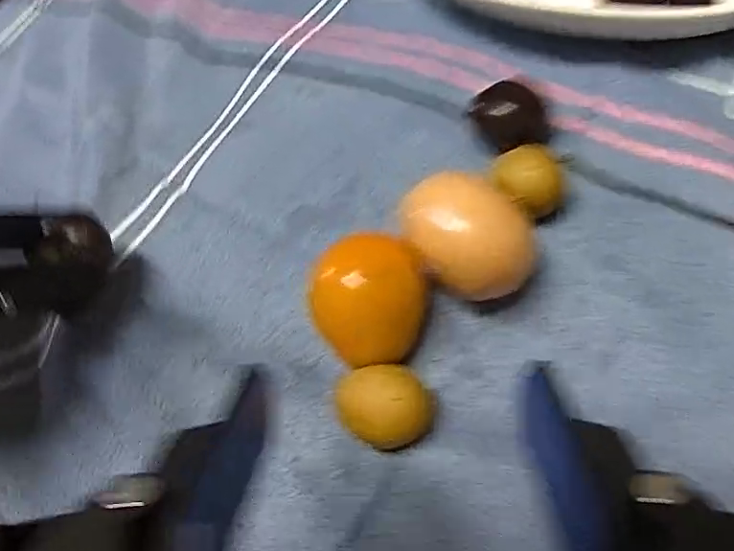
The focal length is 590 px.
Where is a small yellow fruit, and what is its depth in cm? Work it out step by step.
Position in the image: (385, 404)
Edges: (339, 419), (434, 395)
Apparent size = √((434 − 339)² + (419 − 395)²) = 98 px
True size ≈ 2.8 cm
Depth = focal length × true size ÷ apparent size = 590 × 2.8 ÷ 98 = 16.9 cm
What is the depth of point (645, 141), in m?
0.22
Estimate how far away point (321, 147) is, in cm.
25.6
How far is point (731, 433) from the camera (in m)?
0.15
